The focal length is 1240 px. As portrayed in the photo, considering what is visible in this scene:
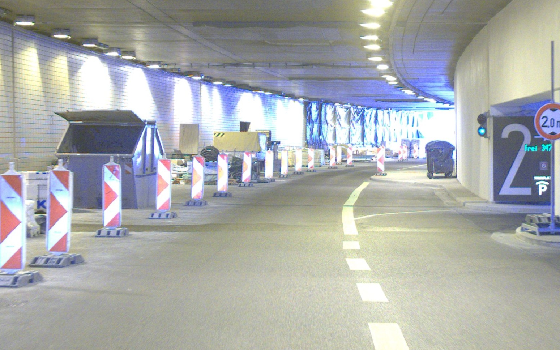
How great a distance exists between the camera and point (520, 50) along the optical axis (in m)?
25.9

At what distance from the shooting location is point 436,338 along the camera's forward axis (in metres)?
9.90

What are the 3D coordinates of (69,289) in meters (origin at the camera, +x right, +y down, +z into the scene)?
(-2.19, 1.19, 12.94)

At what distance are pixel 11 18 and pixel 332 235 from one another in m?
12.7

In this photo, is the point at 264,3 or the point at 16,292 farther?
the point at 264,3

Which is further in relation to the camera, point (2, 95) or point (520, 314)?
point (2, 95)

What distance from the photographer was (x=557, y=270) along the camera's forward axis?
15.3m

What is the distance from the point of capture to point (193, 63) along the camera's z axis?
4765 cm

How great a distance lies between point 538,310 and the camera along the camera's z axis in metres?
11.7

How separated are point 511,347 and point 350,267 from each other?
5.98m

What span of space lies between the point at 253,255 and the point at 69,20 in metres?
15.2

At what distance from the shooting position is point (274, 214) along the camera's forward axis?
26.2m

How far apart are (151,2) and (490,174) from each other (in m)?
11.5

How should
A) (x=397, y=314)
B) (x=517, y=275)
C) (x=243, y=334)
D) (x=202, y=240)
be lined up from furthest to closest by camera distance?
(x=202, y=240) > (x=517, y=275) > (x=397, y=314) > (x=243, y=334)

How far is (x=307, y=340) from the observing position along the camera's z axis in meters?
9.70

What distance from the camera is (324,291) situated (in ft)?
42.4

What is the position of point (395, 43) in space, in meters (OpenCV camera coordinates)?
(3.37, -3.81, 36.08)

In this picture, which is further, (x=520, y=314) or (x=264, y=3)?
(x=264, y=3)

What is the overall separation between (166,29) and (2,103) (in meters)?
5.60

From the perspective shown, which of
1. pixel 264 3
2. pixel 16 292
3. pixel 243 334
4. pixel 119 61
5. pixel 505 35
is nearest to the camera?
pixel 243 334

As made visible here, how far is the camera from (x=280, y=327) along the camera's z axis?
10.3 metres

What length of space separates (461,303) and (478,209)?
17.1m

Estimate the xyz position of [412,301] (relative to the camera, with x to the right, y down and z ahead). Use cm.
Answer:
(130, 124, 1218)
